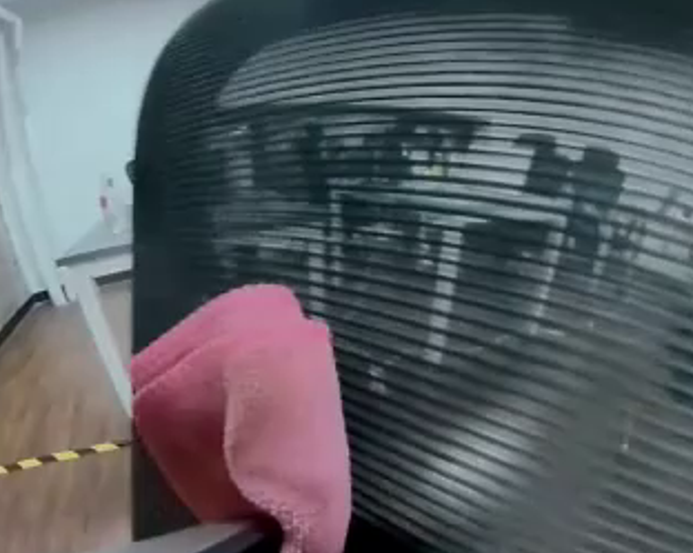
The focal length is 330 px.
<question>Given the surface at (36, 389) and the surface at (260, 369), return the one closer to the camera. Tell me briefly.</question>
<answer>The surface at (260, 369) is the nearer one.</answer>
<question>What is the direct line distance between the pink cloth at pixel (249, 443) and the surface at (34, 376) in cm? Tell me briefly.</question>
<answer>About 216.0cm apart.</answer>
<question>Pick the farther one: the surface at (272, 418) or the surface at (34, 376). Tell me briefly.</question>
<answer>The surface at (34, 376) lies farther out.</answer>
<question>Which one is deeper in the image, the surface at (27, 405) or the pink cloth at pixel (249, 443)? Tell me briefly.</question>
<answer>It would be the surface at (27, 405).</answer>
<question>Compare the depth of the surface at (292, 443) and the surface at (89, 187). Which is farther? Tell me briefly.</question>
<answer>The farther one is the surface at (89, 187).</answer>
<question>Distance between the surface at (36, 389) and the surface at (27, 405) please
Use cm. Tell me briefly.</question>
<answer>Somewhere around 13.0cm.</answer>
